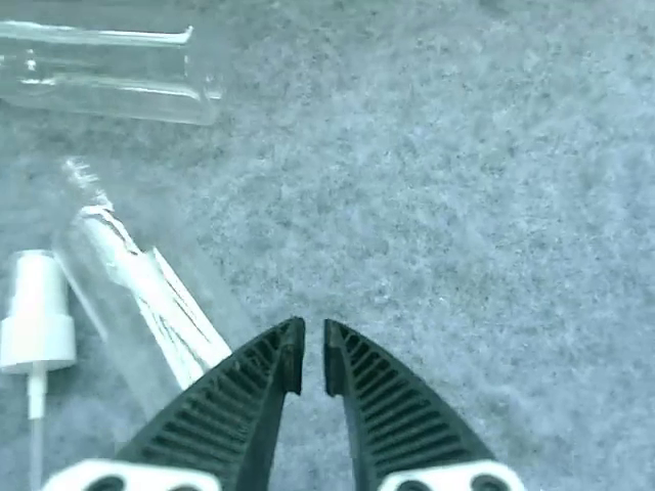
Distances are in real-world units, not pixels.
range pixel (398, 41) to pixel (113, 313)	16.7cm.
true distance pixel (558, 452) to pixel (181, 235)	15.7cm.
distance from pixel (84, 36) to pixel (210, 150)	6.2cm.
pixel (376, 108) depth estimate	19.9cm.
